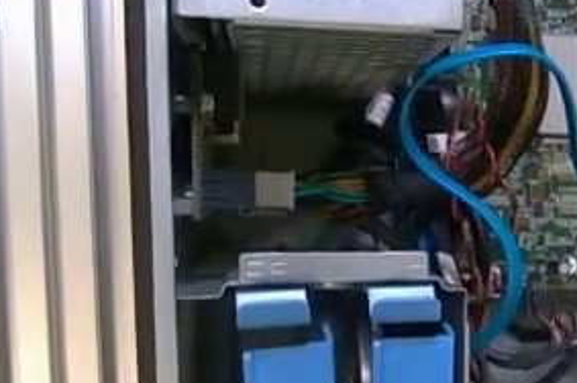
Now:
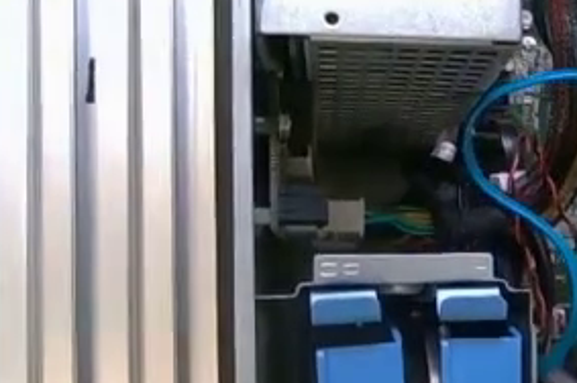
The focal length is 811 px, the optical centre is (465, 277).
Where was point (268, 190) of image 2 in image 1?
[189, 176]
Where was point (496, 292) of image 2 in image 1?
[430, 291]
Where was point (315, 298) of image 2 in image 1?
[241, 300]
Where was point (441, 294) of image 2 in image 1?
[373, 293]
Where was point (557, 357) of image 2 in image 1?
[492, 331]
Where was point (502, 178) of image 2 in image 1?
[441, 139]
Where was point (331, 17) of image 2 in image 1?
out of view
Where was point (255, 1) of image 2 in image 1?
out of view
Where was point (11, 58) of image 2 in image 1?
out of view
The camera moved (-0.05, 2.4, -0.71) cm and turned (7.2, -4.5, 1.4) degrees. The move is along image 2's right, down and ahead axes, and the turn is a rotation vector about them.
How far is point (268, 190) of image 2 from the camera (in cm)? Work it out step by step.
Match in image 1: (189, 176)
Lens distortion: small
Without the rotation = (189, 176) rotated by (-7.2, 4.5, -1.4) degrees = (259, 285)
Parallax in y = 285 − 190 = 95 px
Pixels from centre = 285 − 277 = 8 px
Depth = (focal length × move down − pixels from centre × move ahead) ÷ parallax = (811 × 2.4 − 8 × (-0.71)) ÷ 95 = (1946.4 − (-5.68)) ÷ 95 = 1952.08 ÷ 95 = 20.5 cm
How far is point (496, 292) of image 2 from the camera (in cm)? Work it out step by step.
Match in image 1: (430, 291)
Lens distortion: small
Without the rotation = (430, 291) rotated by (-7.2, 4.5, -1.4) degrees = (495, 394)
Parallax in y = 394 − 292 = 102 px
Pixels from centre = 394 − 277 = 117 px
Depth = (focal length × move down − pixels from centre × move ahead) ÷ parallax = (811 × 2.4 − 117 × (-0.71)) ÷ 102 = (1946.4 − (-83.07)) ÷ 102 = 2029.47 ÷ 102 = 19.9 cm
